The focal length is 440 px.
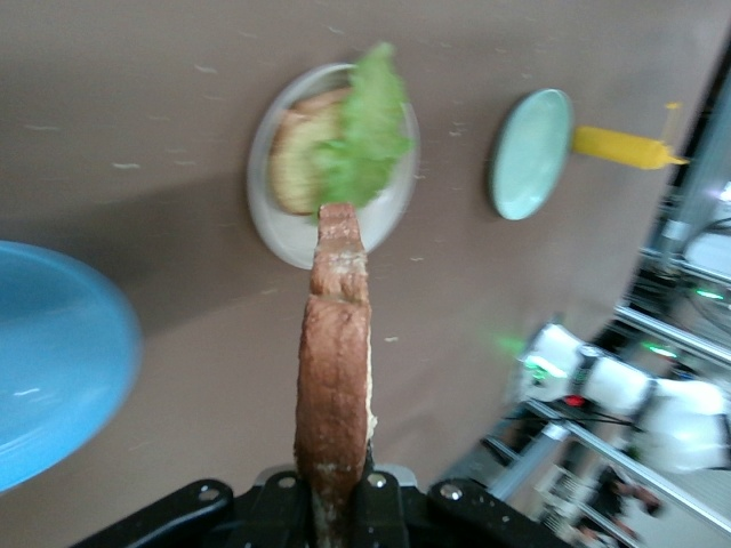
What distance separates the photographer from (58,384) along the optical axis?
1.113 feet

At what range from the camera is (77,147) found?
0.962ft

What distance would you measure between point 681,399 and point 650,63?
2.338 feet

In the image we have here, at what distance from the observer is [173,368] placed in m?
0.414

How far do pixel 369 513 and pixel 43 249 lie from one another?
1.028ft

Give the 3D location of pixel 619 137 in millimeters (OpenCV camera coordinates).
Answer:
(404, -228, 709)

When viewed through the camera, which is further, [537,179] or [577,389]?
[577,389]

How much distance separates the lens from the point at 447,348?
31.16 inches

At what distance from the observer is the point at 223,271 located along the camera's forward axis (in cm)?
41.0

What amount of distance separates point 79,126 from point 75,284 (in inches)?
4.24

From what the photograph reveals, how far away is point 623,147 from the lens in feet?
2.304

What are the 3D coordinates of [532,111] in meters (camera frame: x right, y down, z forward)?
(0.240, -0.246, 0.646)

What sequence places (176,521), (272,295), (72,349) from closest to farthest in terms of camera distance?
(176,521) < (72,349) < (272,295)

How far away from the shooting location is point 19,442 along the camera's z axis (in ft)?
1.101

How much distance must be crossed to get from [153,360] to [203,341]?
0.047 meters

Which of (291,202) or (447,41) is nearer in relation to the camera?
(291,202)

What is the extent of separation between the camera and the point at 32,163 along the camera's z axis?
0.919 ft

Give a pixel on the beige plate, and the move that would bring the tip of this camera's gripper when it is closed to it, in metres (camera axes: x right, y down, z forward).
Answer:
(272,222), offset (-0.079, -0.115, 0.245)
